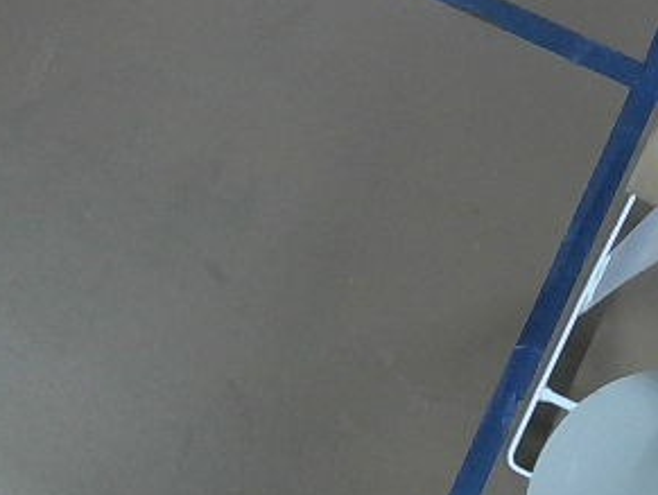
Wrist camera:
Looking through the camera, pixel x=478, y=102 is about 36.9 cm away.
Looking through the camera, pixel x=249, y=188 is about 37.4 cm away.
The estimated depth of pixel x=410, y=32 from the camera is 37.6 cm.
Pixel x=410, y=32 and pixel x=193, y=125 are 8.2 cm apart.
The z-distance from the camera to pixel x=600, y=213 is 35.7 cm.
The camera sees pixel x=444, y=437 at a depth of 35.2 cm.
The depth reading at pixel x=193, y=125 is 38.0 cm.
